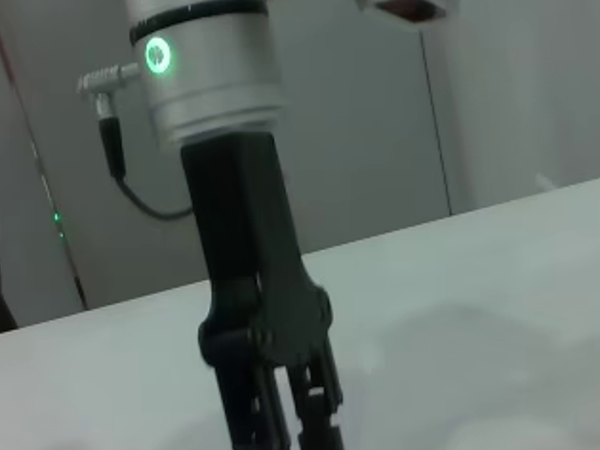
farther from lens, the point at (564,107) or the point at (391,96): The point at (391,96)
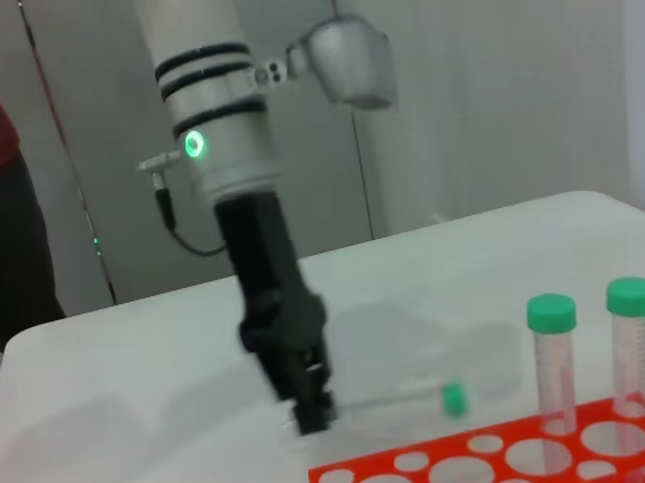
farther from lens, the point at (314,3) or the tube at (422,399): The point at (314,3)
